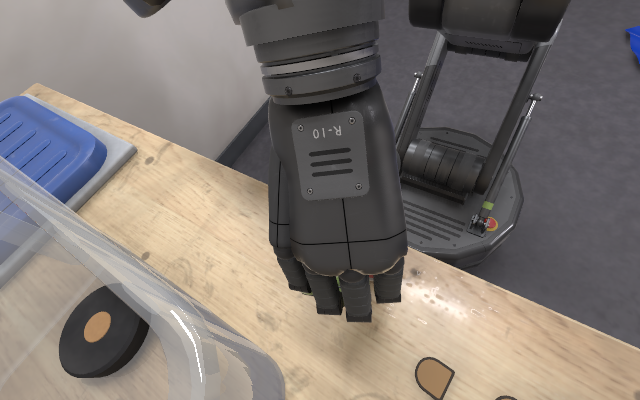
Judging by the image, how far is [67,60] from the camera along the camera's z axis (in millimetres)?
829

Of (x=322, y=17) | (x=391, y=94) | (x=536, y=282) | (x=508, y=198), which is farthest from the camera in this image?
(x=391, y=94)

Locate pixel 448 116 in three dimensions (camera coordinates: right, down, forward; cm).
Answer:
(62.7, -40.7, 140.9)

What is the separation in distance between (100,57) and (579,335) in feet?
4.046

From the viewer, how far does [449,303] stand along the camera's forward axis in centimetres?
26.1

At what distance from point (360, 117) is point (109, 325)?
31.9cm

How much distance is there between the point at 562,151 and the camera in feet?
3.936

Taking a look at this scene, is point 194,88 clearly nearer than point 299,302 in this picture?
No

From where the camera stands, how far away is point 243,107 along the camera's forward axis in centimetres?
146.5

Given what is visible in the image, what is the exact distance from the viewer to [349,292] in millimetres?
165

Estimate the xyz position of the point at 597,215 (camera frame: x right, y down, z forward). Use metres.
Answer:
(1.006, 0.056, 1.048)

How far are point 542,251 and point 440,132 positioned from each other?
553mm

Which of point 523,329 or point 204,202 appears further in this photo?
point 204,202

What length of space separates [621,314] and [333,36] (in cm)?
127.7

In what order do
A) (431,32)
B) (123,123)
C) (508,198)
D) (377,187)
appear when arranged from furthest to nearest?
(431,32)
(508,198)
(123,123)
(377,187)

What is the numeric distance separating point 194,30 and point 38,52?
1.647ft

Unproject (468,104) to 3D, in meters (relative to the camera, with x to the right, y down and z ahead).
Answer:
(0.731, -0.470, 1.422)

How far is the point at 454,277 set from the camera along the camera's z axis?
0.271 metres

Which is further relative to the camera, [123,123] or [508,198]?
[508,198]

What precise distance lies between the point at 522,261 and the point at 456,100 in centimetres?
83.6

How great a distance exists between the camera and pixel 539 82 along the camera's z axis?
55.28 inches

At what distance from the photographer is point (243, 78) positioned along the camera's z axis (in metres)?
1.397

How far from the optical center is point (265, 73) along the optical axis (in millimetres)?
133
